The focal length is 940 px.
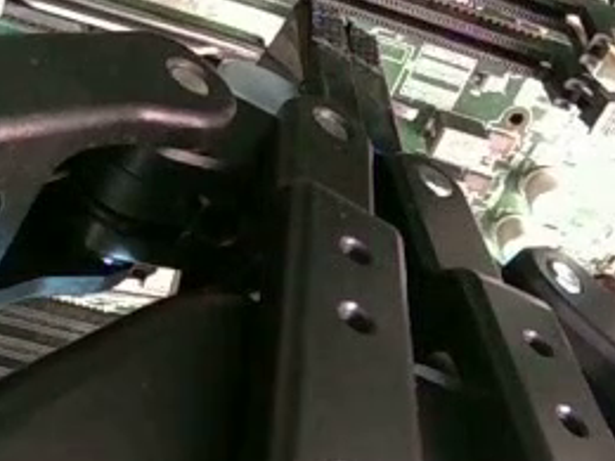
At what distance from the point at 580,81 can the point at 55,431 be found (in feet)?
0.422

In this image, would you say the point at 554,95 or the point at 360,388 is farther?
the point at 554,95

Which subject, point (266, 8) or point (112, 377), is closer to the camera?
point (112, 377)

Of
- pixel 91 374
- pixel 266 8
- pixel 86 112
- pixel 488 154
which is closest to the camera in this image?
pixel 91 374

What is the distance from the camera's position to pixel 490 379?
9.6 cm

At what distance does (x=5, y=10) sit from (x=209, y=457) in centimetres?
11.7

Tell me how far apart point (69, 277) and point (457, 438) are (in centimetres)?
4.8

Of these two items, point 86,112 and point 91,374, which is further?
point 86,112

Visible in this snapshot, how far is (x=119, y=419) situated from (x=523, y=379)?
0.136ft

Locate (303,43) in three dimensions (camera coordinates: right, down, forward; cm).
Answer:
(-0.1, -3.0, 15.1)

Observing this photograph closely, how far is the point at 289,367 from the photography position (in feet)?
0.256

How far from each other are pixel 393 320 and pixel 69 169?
0.047 metres

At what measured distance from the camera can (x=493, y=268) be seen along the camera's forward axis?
12.2cm

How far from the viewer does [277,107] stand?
0.133 m

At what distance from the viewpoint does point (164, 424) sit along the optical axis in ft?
0.248

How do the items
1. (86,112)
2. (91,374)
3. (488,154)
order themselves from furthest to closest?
(488,154) → (86,112) → (91,374)

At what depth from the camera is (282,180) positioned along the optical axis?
11.1cm

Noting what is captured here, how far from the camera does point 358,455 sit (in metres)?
0.073

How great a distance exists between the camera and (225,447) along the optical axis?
0.253 ft

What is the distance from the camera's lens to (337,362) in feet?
0.267

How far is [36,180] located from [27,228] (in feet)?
0.042

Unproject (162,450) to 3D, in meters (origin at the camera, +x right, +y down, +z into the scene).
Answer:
(-0.011, 0.017, 0.073)

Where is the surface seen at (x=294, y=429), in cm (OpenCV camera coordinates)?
(-0.1, 1.5, 7.2)
